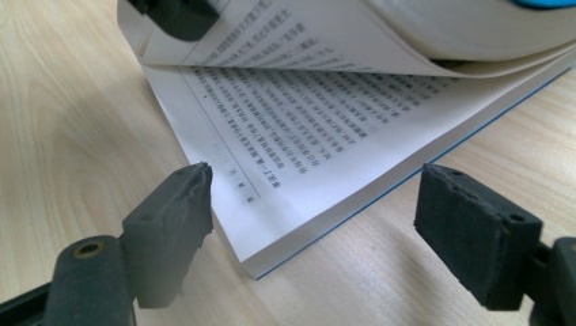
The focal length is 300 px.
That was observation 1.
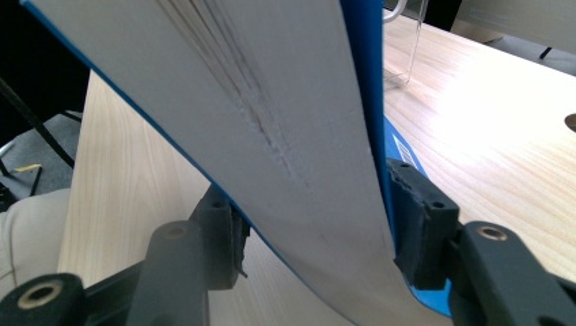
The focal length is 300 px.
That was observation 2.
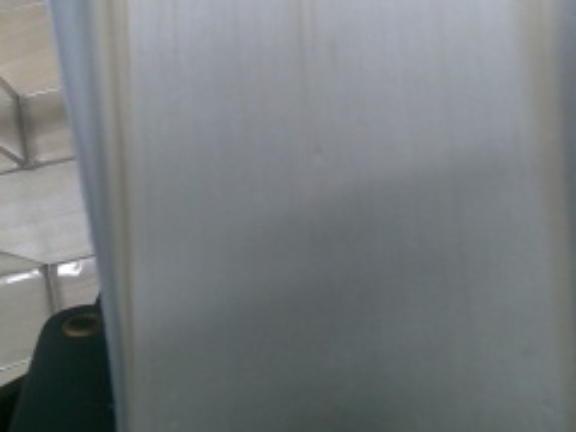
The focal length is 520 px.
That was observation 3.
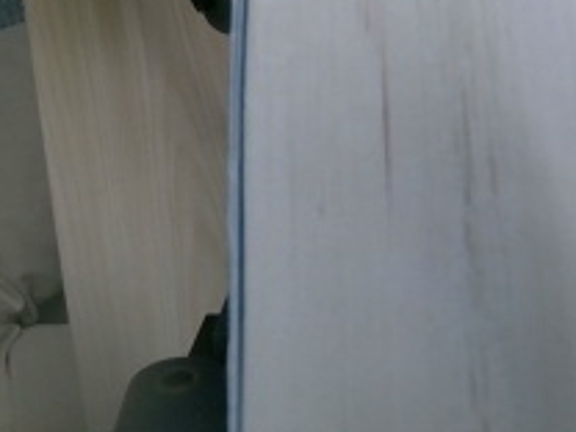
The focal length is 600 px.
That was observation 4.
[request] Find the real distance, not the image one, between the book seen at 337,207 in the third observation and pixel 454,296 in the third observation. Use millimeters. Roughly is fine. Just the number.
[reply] 17
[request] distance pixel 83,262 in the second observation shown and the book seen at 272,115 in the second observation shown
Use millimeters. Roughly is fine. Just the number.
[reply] 257
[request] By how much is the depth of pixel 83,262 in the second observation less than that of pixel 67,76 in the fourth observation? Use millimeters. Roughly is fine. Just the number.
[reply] 100
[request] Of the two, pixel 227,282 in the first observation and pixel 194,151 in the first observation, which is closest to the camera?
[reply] pixel 227,282 in the first observation
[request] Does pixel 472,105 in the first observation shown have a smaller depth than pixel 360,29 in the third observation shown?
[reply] no
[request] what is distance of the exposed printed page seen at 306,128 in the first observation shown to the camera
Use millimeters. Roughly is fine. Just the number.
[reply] 156
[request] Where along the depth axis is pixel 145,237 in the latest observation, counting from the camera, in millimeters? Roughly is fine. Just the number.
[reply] 307
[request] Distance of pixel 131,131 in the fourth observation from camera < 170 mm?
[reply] no
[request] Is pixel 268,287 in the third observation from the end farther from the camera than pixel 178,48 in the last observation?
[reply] no
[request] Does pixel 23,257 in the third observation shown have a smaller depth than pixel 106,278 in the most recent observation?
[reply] yes
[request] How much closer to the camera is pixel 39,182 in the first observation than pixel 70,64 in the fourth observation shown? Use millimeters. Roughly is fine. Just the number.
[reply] 175
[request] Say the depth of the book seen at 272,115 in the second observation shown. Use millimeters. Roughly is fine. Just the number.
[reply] 63
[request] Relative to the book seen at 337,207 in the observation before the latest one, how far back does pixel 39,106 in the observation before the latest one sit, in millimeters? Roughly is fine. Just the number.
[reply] 212
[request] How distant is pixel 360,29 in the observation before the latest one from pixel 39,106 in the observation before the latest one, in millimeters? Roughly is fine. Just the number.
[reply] 260
